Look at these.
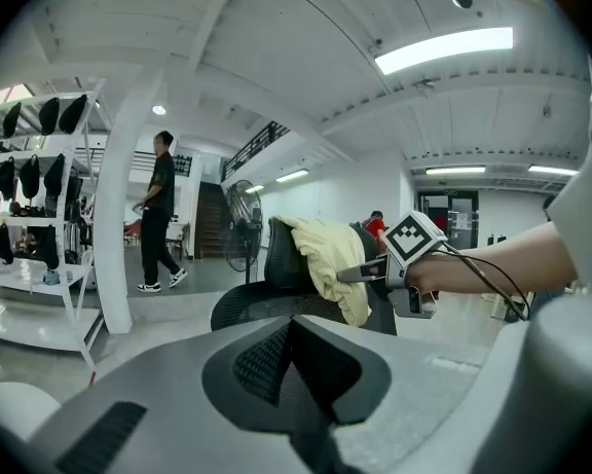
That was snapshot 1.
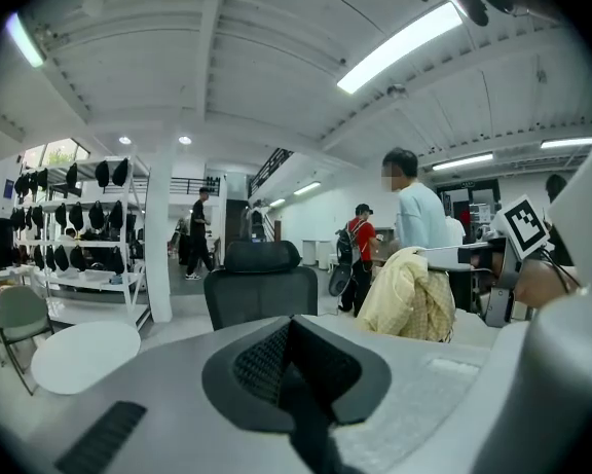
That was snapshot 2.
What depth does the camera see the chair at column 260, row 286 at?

It's roughly 0.67 m from the lens.

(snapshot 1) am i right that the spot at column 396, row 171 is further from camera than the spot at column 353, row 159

no

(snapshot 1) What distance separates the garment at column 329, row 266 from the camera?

Estimated at 0.30 m.

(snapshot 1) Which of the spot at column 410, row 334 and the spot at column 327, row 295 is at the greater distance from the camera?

That's the spot at column 410, row 334.

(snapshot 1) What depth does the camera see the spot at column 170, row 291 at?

The depth is 1.41 m.

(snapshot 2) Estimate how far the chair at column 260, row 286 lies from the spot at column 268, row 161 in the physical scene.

~5.86 m

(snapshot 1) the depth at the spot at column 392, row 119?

The depth is 1.83 m.

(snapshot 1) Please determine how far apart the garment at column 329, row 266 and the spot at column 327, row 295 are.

roughly 0.06 m

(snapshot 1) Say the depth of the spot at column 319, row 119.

Roughly 2.17 m from the viewpoint.

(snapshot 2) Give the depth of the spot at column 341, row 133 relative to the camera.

The camera is 2.13 m from the spot at column 341, row 133.

